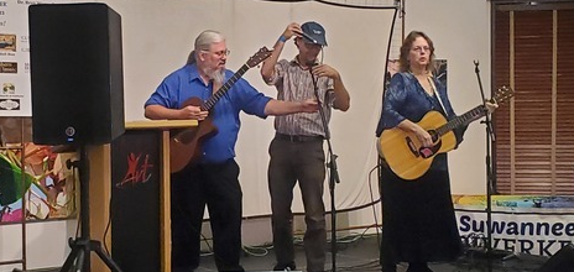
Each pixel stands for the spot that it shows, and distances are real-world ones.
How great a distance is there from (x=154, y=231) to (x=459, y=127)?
2.04 meters

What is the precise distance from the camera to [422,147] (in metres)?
4.97

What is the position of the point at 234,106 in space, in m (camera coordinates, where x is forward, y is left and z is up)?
(5.30, 0.33, 0.18)

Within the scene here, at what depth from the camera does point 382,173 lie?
16.5ft

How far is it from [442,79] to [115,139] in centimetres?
411

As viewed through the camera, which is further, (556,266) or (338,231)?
(338,231)

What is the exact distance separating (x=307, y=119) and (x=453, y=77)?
7.61 feet

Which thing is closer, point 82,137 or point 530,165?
point 82,137

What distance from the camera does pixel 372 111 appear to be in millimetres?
6513

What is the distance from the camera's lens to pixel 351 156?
644 centimetres

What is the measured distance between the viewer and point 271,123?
6.14 m

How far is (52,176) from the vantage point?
557 cm

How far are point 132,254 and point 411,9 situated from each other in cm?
374

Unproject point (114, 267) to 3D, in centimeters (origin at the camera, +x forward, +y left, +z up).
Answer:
(330, 68, -52)

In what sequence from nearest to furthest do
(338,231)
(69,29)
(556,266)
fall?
1. (69,29)
2. (556,266)
3. (338,231)

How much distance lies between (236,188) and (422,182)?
1128 millimetres

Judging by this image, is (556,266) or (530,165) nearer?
(556,266)

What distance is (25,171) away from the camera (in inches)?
214

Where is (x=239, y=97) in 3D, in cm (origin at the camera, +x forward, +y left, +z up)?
(530, 30, 25)

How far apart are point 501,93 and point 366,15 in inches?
72.3

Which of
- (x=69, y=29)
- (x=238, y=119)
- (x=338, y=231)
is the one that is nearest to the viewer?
(x=69, y=29)

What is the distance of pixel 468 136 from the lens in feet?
23.1

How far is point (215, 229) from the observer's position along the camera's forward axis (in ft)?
16.4
